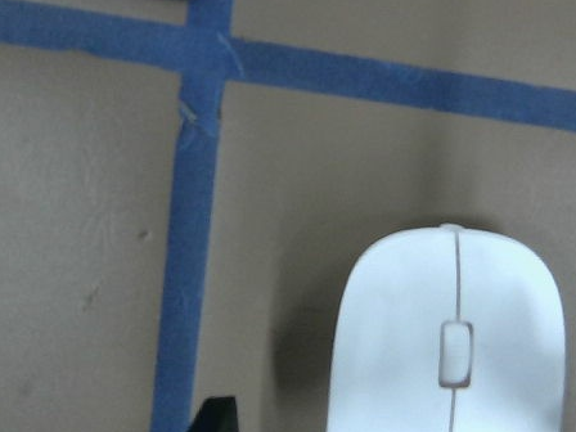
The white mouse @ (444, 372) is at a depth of 14.0 centimetres.
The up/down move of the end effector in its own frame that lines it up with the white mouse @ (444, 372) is 1.7 centimetres up.
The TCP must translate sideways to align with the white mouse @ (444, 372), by 0.5 centimetres right.
